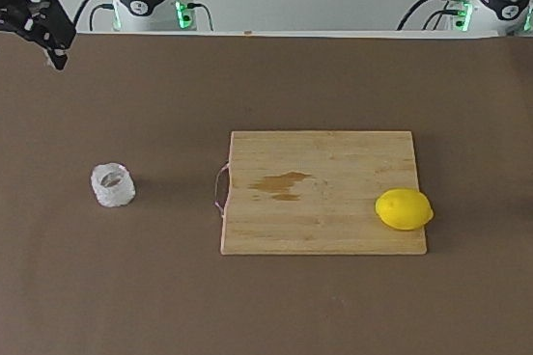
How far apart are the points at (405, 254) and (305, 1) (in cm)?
123.9
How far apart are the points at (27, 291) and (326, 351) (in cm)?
46.9
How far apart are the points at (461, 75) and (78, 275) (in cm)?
79.5
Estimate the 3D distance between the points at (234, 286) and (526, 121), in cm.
62.0
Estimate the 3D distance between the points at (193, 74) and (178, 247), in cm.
37.9
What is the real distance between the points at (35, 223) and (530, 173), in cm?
85.2
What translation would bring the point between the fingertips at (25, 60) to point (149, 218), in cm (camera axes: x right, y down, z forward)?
8.3, 22.8, 25.7
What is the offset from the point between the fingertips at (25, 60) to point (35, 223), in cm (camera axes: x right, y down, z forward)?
-10.3, 23.5, 24.6
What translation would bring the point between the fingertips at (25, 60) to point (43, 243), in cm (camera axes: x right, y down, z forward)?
-8.0, 26.5, 22.7
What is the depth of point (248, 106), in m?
1.14
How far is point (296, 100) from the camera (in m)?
1.15
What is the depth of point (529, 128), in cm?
110.7
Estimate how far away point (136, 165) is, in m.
1.05
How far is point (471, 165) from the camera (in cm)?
106.3
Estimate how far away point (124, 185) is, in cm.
98.9
